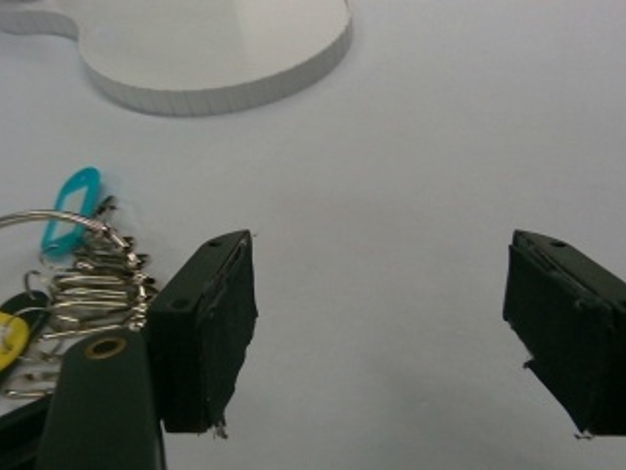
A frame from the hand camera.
> What is the depth value of the keys located at 38,294 (inches)? No need to be exact.
7 in
> distance camera the point at 360,218
[inches] No need to be exact.
7 in
> Which is farther out, the point at 163,249 or the point at 570,271?
The point at 163,249
> How much more depth does the point at 476,24 have than the point at 546,222 (inches)? No need to be exact.
4 in
> Estimate the camera's range to the point at 206,226. [inches] No need to be exact.
7 in
